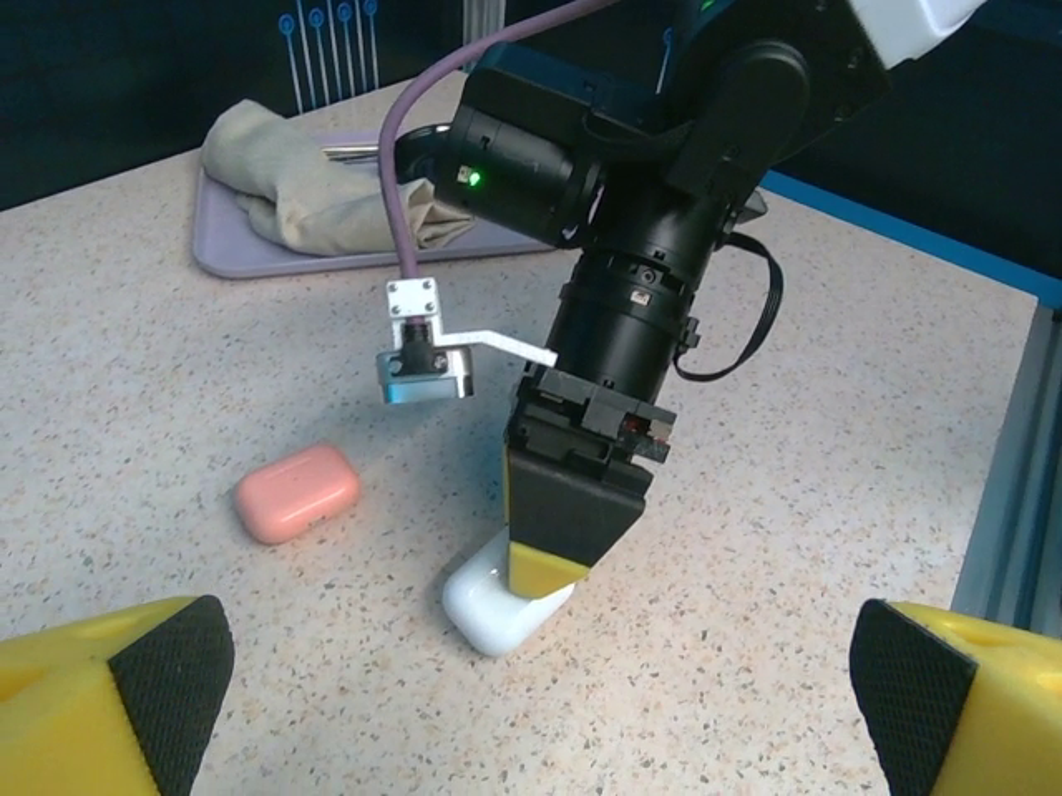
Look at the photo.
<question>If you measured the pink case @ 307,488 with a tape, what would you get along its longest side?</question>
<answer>about 5.8 centimetres</answer>
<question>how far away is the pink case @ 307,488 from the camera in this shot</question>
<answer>about 32.9 centimetres</answer>
